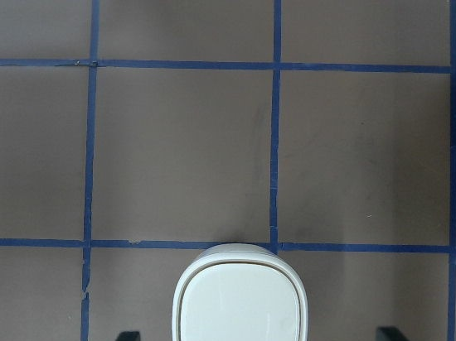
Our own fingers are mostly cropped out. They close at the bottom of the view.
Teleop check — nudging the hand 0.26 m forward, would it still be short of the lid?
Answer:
no
